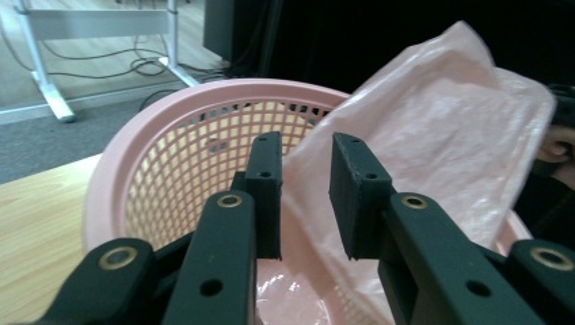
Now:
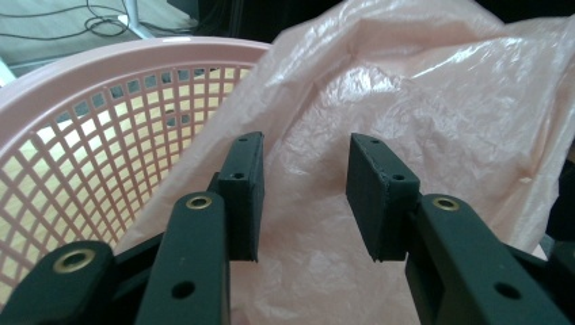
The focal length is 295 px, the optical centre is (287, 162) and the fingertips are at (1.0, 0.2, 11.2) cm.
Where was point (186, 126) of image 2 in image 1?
[223, 152]
